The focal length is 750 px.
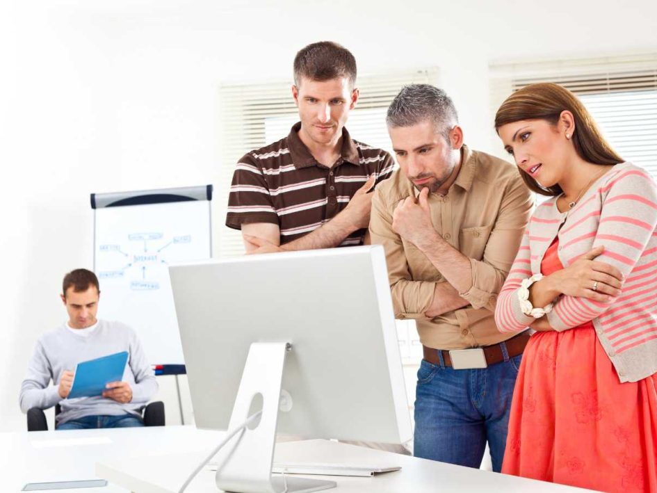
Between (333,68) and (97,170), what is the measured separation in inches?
125

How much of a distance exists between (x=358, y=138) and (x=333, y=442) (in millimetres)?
3286

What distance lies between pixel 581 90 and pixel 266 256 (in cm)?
383

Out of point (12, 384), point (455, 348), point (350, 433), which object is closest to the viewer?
point (350, 433)

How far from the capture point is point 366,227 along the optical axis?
2302 mm

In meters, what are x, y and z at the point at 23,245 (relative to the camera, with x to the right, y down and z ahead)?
(-1.75, -0.01, 4.34)

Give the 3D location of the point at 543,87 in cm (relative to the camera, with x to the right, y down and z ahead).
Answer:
(50, -37, 175)

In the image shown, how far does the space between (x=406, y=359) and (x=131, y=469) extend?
3.27 m

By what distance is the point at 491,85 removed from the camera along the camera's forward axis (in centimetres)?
472

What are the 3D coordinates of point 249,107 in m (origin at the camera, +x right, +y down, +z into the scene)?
(-0.52, -0.93, 5.01)

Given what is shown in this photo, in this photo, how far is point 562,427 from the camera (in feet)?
5.14

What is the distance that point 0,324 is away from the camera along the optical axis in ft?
13.4

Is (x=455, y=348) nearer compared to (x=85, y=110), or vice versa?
(x=455, y=348)

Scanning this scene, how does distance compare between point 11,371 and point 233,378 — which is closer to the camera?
point 233,378

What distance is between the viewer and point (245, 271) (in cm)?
142

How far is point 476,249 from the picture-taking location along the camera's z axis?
207cm

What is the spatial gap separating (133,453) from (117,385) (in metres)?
1.42

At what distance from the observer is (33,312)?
4405 millimetres

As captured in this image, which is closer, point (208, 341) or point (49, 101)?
point (208, 341)

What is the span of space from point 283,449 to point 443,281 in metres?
0.64

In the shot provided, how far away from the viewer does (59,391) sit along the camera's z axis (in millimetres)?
3588

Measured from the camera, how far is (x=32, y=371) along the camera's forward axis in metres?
3.77

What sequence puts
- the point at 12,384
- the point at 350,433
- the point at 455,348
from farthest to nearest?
1. the point at 12,384
2. the point at 455,348
3. the point at 350,433
